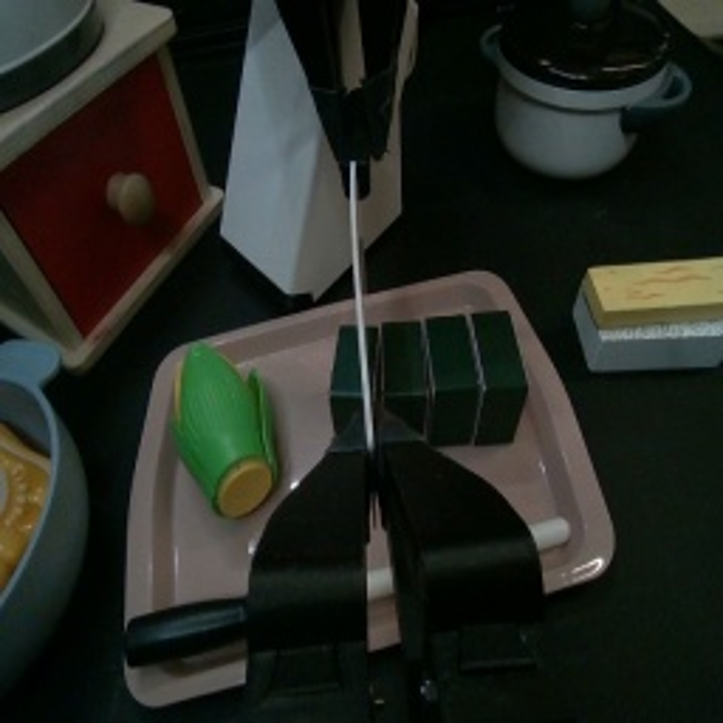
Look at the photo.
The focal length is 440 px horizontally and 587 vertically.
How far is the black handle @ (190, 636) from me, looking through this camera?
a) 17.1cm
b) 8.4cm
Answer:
a)
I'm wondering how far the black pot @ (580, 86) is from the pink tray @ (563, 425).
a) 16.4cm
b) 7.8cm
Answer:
a)
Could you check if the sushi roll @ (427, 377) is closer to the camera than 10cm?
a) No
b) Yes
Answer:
a)
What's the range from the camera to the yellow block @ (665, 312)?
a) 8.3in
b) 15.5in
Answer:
a)
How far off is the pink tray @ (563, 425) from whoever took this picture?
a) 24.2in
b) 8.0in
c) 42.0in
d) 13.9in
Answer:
b)
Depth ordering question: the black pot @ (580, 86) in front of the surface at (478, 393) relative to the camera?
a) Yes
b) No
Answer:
b)
